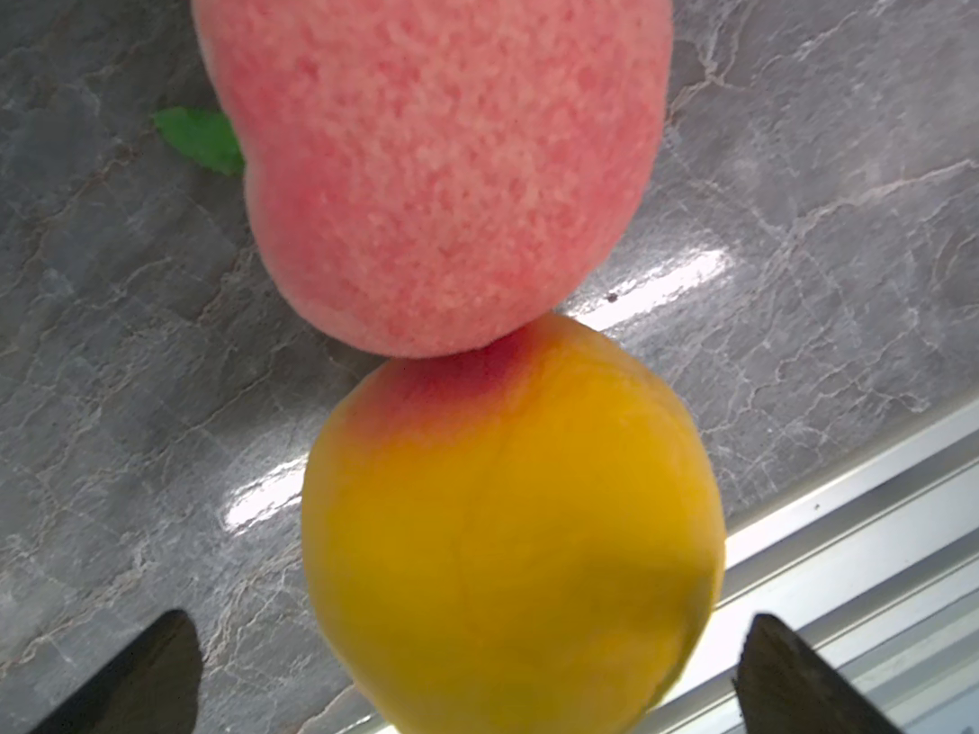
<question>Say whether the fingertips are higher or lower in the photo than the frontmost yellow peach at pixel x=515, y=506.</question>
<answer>Lower</answer>
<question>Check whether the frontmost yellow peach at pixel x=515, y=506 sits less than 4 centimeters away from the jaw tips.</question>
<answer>Yes</answer>
